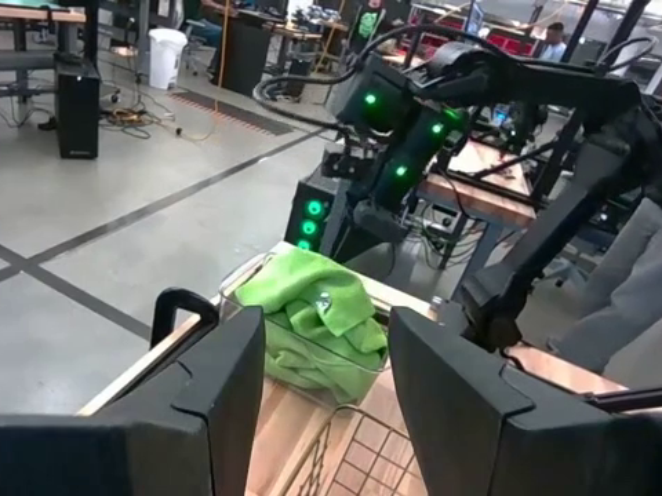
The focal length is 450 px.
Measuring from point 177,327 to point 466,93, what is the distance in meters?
0.495

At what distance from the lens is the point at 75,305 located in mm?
1768

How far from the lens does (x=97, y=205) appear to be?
249.7cm

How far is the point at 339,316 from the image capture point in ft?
1.865

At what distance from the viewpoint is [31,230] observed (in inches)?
83.41

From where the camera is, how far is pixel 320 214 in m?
2.278

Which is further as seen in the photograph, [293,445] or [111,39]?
[111,39]

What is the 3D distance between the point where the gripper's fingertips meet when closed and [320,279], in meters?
0.503

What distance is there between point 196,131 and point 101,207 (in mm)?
1789

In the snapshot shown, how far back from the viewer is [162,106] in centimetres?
438.9

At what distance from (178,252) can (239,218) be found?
0.600 meters

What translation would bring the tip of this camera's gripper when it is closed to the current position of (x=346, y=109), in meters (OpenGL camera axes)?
(0.015, 0.166, -0.364)

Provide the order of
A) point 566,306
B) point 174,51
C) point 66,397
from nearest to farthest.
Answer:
point 66,397
point 566,306
point 174,51

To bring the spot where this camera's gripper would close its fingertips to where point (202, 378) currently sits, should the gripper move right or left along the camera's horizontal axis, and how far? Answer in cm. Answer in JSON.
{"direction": "left", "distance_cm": 2.0}

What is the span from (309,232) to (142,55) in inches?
144.94

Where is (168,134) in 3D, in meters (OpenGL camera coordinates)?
(-1.431, 1.002, -3.821)

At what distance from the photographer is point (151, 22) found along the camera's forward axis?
16.171 feet

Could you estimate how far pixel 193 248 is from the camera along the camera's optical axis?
2.411 metres

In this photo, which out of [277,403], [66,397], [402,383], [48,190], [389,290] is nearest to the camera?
[402,383]

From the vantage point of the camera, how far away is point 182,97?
4.908 metres

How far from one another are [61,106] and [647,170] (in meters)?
3.148

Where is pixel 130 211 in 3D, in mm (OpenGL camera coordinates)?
(-1195, 218, -2557)

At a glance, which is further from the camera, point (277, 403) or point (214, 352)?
point (277, 403)

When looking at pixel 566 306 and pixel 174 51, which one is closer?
pixel 566 306

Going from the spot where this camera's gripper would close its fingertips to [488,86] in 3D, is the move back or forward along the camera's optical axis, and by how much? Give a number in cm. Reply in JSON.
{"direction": "forward", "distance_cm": 36.3}

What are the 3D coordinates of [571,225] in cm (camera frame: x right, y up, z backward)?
(30.9, 2.9, -60.4)

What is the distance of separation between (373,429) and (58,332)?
1.519 metres
